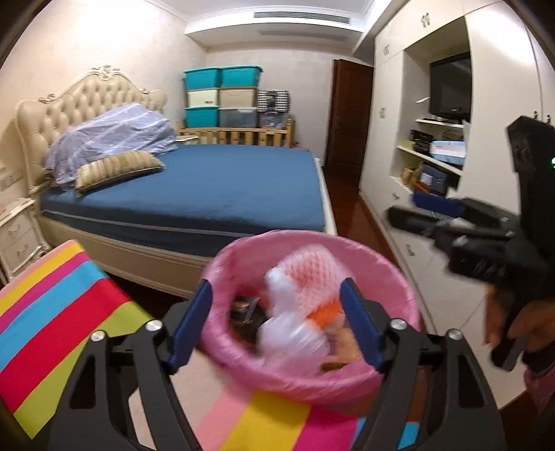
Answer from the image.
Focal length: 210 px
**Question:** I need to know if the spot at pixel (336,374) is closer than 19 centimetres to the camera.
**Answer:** yes

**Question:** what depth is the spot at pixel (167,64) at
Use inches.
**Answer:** approximately 82.2 inches

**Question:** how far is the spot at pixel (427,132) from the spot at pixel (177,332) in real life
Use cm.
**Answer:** approximately 217.2 centimetres

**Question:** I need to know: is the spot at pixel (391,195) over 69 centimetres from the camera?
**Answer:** yes

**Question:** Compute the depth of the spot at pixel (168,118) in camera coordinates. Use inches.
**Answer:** approximately 99.7 inches

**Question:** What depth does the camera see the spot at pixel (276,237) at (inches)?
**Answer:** approximately 12.1 inches

